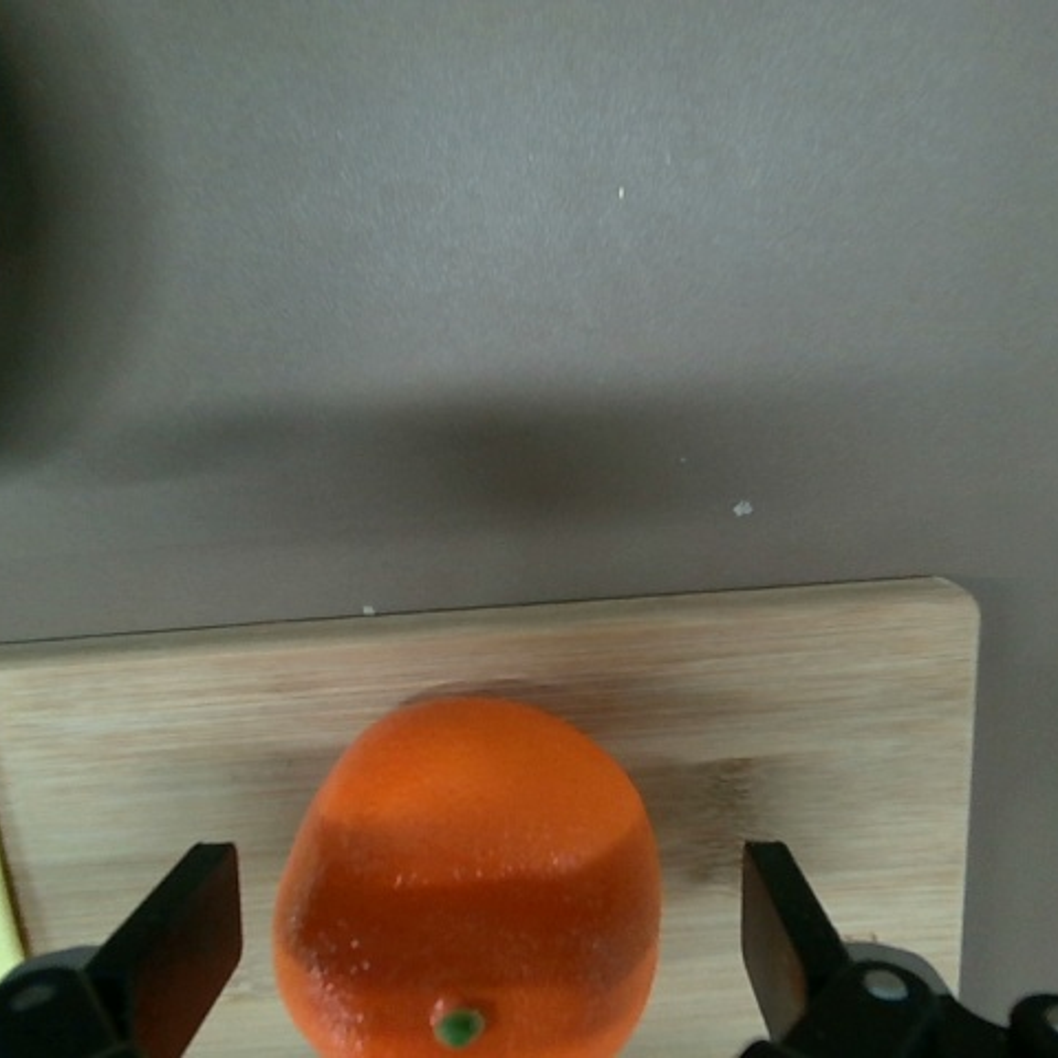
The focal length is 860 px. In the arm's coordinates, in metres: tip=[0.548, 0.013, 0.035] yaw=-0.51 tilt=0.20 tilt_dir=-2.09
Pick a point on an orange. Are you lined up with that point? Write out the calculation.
Orange: at (468, 904)
Where the gripper would land: (493, 861)
Gap right in the image ≈ -0.002 m
Gap up in the image ≈ 0.008 m (measured parallel to the ground, though from here the point appears below the landing spot)
Image right, in the arm's axes = (cos(yaw), sin(yaw)) = (cos(-0.51), sin(-0.51)) = (0.873, -0.488)
Image up, in the arm's axes = (-sin(yaw), cos(yaw)) = (0.488, 0.873)
Move = gap right × image right + gap up × image up = -0.002 × (0.873, -0.488) + 0.008 × (0.488, 0.873) = (0.002, 0.008) m
Target = tip + move = (0.548, 0.013) + (0.002, 0.008) = (0.550, 0.021) m
Length of the move = √(0.002² + 0.008²) = 0.008 m
Lined up (within 0.02 m)? 0.008 < 0.02, so yes
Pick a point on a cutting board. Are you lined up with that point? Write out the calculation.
Cutting board: at (792, 715)
Where the gripper would land: (493, 861)
Gap right in the image ≈ 0.066 m
Gap up in the image ≈ 0.014 m
Image right, in the arm's axes = (cos(yaw), sin(yaw)) = (cos(-0.51), sin(-0.51)) = (0.873, -0.488)
Image up, in the arm's axes = (-sin(yaw), cos(yaw)) = (0.488, 0.873)
Move = gap right × image right + gap up × image up = 0.066 × (0.873, -0.488) + 0.014 × (0.488, 0.873) = (0.064, -0.020) m
Target = tip + move = (0.548, 0.013) + (0.064, -0.020) = (0.612, -0.007) m
Length of the move = √(0.064² + (-0.020)²) = 0.067 m
Lined up (within 0.02 m)? 0.067 ≥ 0.02, so no
